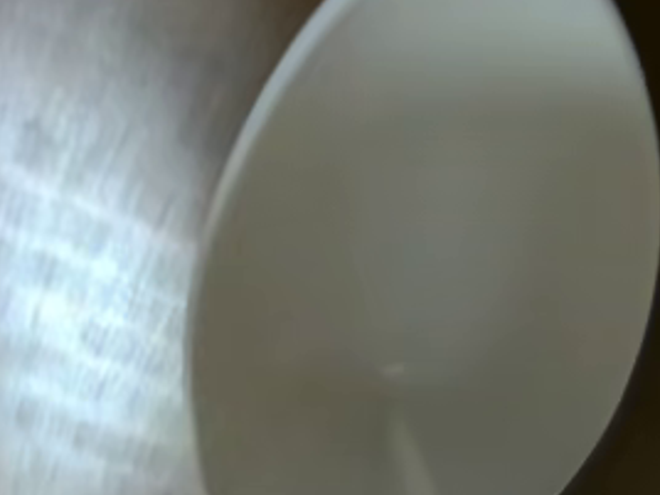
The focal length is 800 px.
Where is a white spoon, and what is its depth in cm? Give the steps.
Position in the image: (422, 294)
Edges: (206, 249), (595, 440)
Apparent size = √((595 - 206)² + (440 - 249)²) = 433 px
Physical size ≈ 4.2 cm
Distance = focal length · physical size / apparent size = 800 · 4.2 / 433 = 7.8 cm
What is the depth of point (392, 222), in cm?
6.8
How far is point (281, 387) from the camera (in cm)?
7.5
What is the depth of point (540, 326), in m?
0.07
